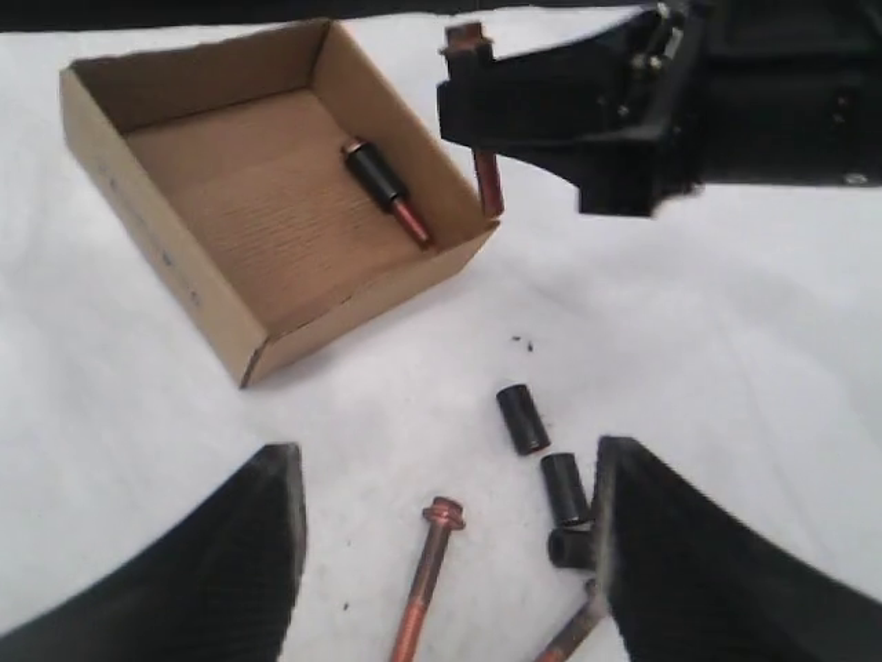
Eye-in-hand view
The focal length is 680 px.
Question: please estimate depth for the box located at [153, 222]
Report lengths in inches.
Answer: That's 11.4 inches.

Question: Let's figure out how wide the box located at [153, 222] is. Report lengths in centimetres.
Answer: The box located at [153, 222]: about 15.6 centimetres.

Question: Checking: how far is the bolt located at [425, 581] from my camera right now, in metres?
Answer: Around 0.290 metres.

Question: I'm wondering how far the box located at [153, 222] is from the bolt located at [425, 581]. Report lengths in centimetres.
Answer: Somewhere around 19.0 centimetres.

